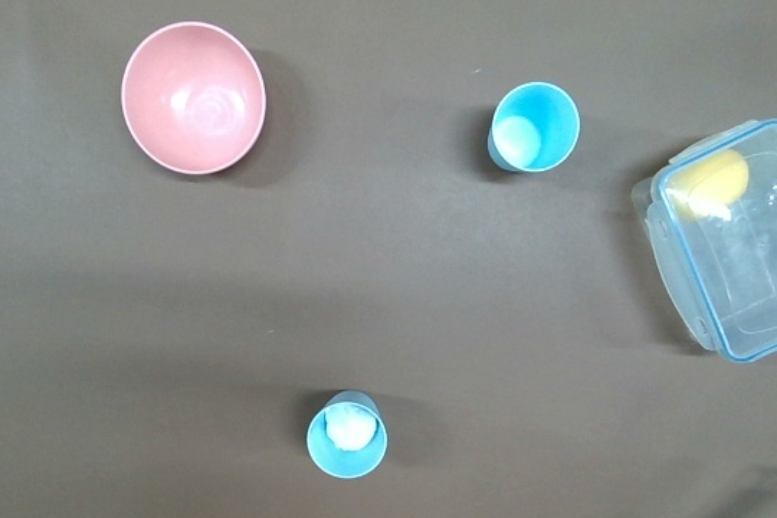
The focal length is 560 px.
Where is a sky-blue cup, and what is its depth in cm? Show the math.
Pixel: (533, 135)
Edges: (533, 82), (533, 171)
Span in the image = 171 - 82 = 89 px
True span ≈ 8.1 cm
Depth = focal length · true span / span in the image = 560 · 8.1 / 89 = 51.0 cm
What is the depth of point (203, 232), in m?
0.578
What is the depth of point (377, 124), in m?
0.558
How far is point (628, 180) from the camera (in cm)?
56.3
